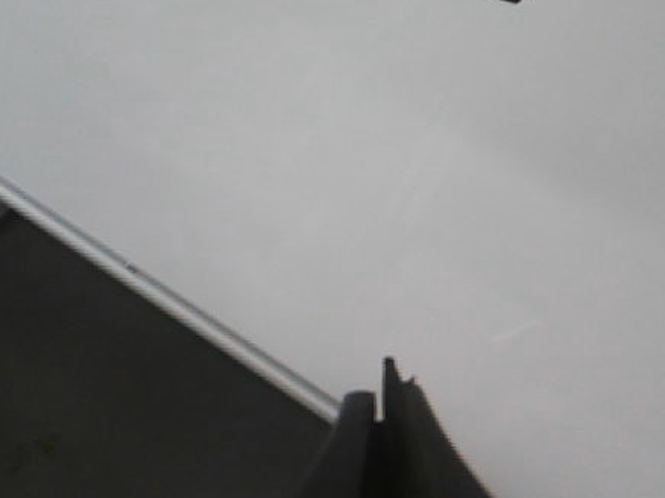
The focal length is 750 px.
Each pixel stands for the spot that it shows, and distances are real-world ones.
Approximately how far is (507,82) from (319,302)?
0.182 metres

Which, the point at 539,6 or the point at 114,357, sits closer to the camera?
the point at 539,6

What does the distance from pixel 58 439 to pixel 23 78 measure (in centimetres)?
83.3

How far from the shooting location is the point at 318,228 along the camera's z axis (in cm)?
44.9

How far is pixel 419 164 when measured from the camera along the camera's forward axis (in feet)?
1.319

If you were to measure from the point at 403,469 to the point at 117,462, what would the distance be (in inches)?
46.91

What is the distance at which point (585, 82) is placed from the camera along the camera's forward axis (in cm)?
34.5

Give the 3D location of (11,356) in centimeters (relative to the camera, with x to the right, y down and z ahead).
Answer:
(-52.9, 17.6, 127.7)

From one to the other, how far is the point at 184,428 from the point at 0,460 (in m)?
0.281

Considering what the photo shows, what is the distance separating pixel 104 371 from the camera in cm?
125.6

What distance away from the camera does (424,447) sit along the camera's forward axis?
0.302 feet

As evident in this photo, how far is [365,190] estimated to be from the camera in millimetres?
424

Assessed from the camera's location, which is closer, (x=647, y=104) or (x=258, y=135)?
(x=647, y=104)

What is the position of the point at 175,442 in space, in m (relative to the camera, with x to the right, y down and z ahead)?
(-0.246, 0.304, 1.197)

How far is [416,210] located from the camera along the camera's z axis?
412mm

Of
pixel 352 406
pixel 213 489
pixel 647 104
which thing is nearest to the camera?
pixel 352 406

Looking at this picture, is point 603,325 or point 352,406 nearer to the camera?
point 352,406

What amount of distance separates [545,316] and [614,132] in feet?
0.344

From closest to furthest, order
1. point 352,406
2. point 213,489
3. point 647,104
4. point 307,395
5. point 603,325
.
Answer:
point 352,406
point 647,104
point 603,325
point 307,395
point 213,489

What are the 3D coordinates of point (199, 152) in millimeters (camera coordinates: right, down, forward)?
(-83, -60, 472)

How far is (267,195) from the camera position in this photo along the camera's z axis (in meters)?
0.458

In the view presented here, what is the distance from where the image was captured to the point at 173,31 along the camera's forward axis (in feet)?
1.474

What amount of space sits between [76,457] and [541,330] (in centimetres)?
98.5
